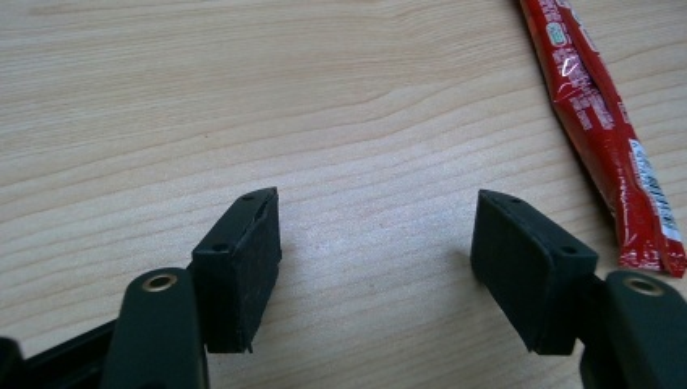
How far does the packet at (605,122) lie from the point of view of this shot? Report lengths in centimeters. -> 12 centimeters
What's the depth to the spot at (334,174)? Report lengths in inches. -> 5 inches
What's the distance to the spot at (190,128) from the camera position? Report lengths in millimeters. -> 135 millimeters
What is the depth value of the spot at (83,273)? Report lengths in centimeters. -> 11 centimeters
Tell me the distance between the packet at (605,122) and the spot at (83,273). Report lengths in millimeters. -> 181 millimeters
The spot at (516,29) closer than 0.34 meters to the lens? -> yes
